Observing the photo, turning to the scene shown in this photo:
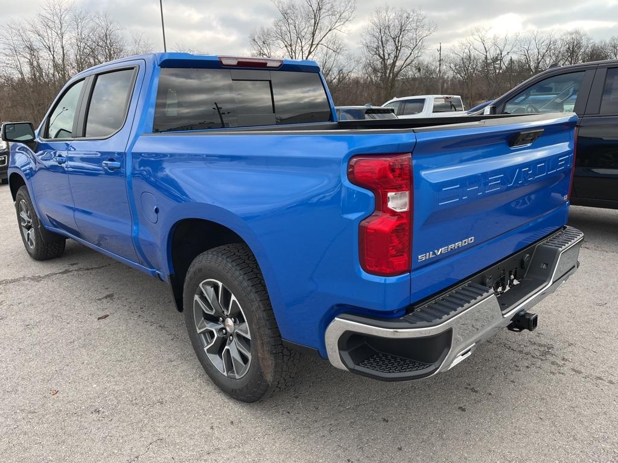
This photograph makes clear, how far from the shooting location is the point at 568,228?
3.08m

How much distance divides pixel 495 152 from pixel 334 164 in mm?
819

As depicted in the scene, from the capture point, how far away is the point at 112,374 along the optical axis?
3.01 metres

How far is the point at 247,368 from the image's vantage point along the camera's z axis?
8.30 ft

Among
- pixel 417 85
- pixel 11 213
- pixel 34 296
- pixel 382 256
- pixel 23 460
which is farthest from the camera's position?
pixel 417 85

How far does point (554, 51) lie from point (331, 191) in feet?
182

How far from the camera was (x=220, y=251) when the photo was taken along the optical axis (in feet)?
8.32

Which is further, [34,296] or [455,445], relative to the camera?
[34,296]

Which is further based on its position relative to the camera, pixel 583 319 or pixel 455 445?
pixel 583 319

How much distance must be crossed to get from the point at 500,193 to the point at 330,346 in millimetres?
1065

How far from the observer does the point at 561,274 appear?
274 cm

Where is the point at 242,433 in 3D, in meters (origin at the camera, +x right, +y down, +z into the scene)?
(-0.34, 1.03, 2.43)

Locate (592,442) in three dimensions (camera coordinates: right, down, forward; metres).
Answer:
(1.34, 1.00, 2.26)

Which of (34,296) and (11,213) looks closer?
(34,296)

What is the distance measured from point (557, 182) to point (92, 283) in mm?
4093

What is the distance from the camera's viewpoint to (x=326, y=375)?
9.59 feet

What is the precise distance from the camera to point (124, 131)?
3.22m

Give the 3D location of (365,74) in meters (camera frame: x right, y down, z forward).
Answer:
(4.92, -13.71, 41.69)

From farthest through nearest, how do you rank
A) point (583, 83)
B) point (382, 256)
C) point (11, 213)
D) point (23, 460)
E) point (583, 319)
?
1. point (11, 213)
2. point (583, 83)
3. point (583, 319)
4. point (23, 460)
5. point (382, 256)

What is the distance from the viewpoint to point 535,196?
102 inches

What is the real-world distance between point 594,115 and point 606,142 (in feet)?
1.18

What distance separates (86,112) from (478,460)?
3679 millimetres

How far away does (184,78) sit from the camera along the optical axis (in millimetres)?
3258
